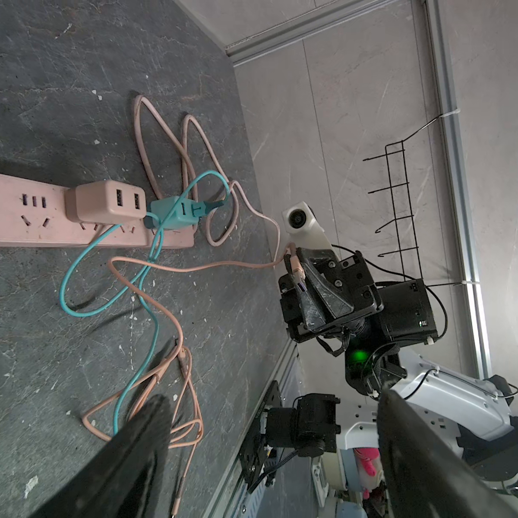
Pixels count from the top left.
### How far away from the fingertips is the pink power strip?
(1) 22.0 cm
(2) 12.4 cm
1

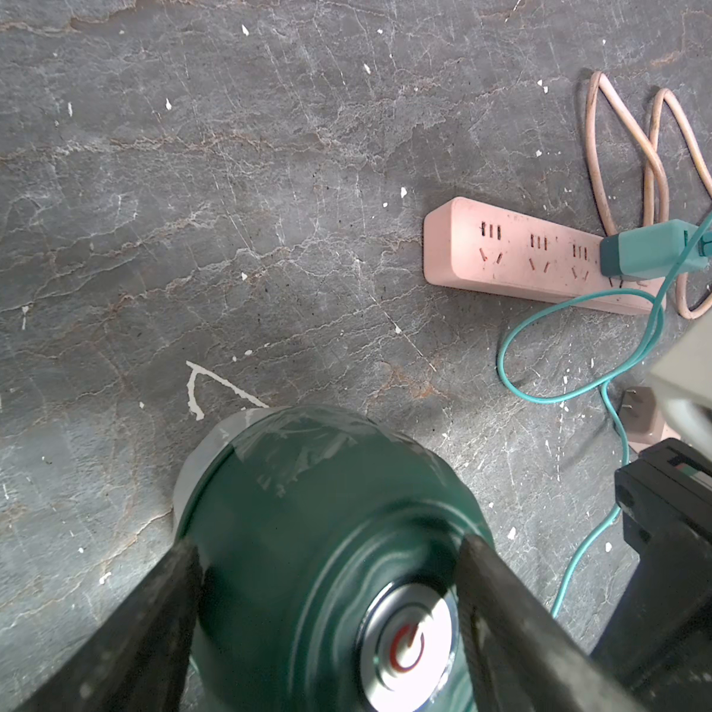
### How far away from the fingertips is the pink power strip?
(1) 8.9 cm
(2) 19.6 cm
2

